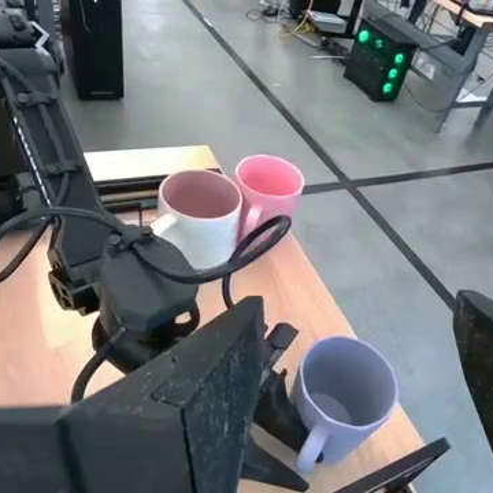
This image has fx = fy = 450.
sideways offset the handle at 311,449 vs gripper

Left 1.1 cm.

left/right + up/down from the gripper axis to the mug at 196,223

Left 13.8 cm / down 9.4 cm.

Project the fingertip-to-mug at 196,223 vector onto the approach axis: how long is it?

Approx. 37.6 cm.

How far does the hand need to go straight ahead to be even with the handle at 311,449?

Approx. 18.3 cm.

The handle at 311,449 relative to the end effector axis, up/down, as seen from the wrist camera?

Down 22.3 cm.

